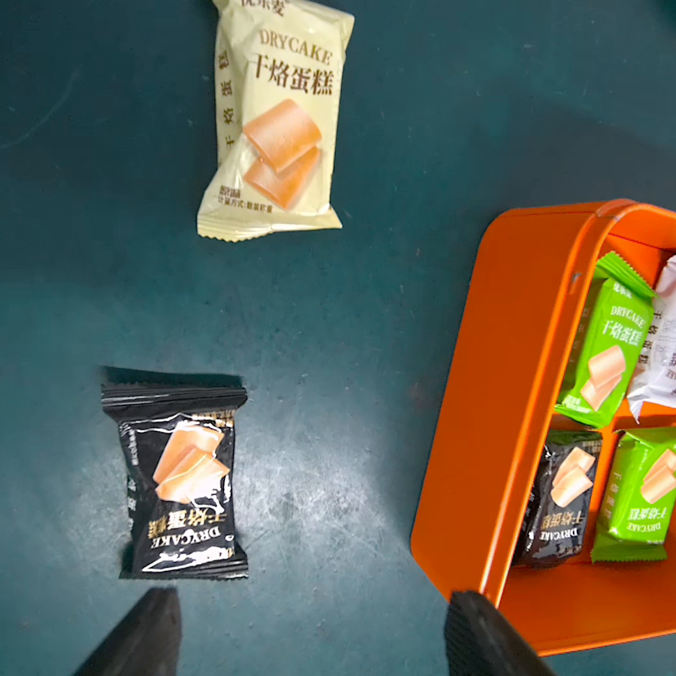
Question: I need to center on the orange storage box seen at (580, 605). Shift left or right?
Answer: The answer is right.

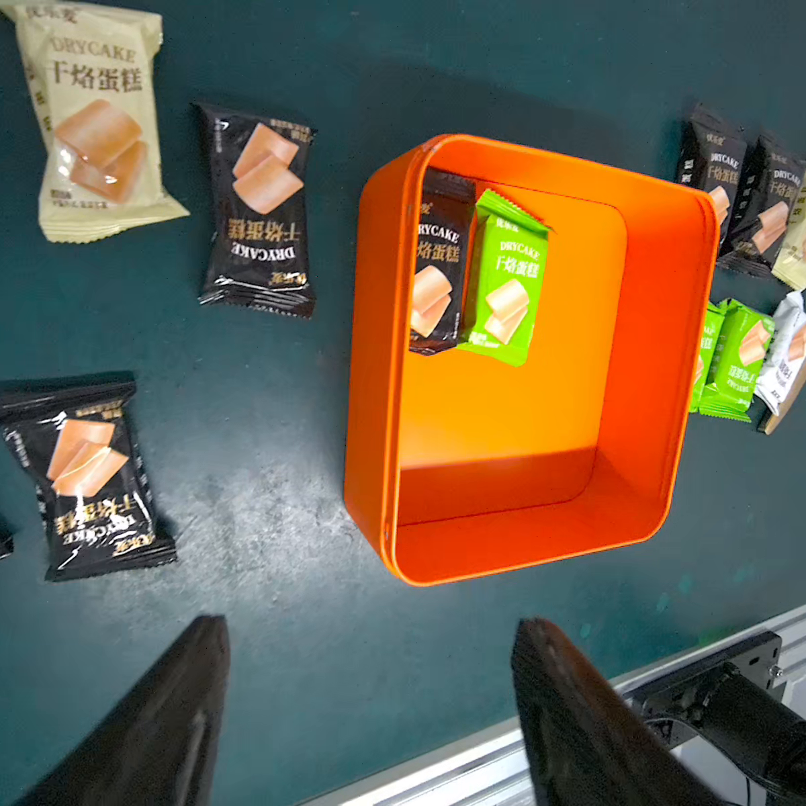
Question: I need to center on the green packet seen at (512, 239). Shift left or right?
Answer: The answer is right.

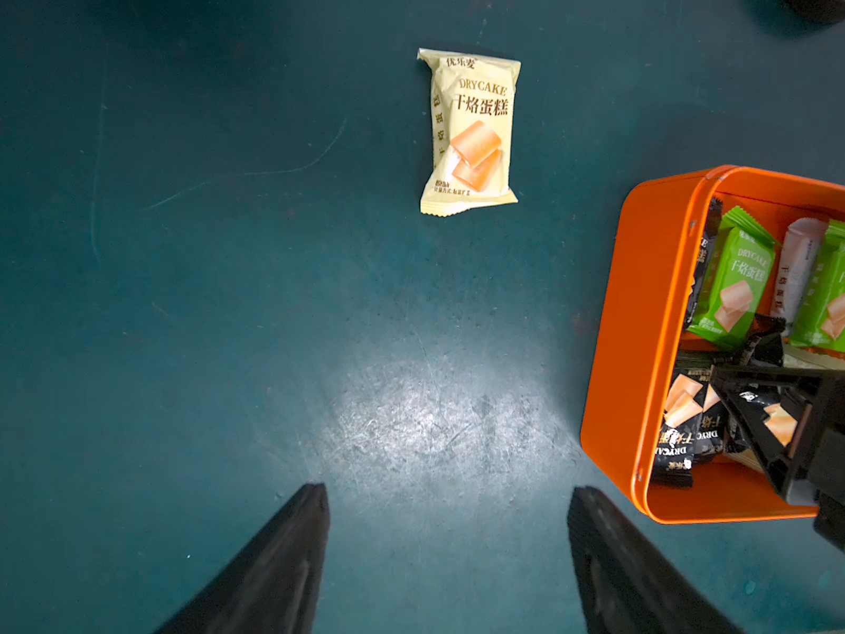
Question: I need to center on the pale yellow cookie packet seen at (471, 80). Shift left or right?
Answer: The answer is right.

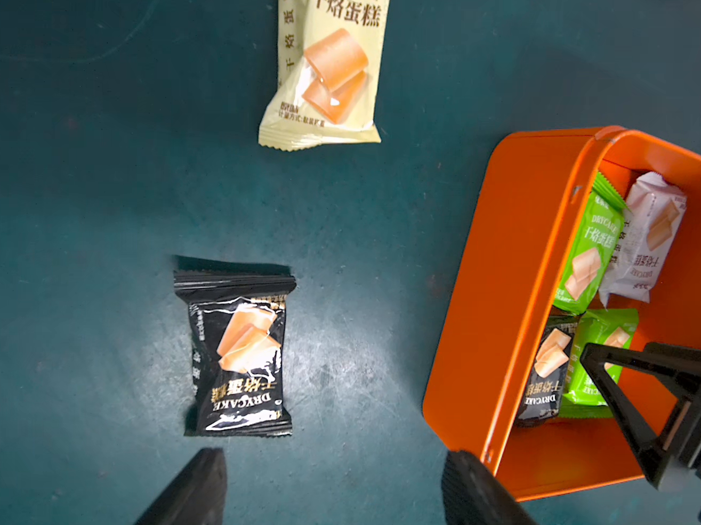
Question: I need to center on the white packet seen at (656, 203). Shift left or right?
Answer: The answer is right.

